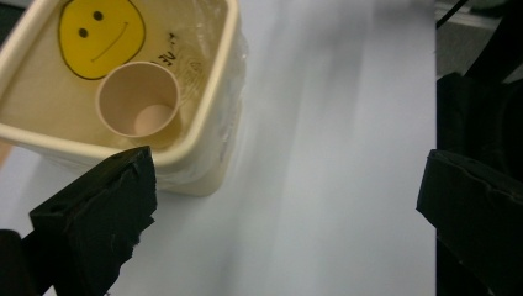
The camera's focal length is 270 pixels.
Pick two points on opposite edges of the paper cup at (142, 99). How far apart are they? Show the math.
Physical span ~ 7.7 cm
Edges: (96, 99), (178, 99)
Span in the image = 178 - 96 = 82 px
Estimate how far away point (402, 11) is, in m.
0.39
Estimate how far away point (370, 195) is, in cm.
29.6
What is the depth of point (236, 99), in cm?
25.3
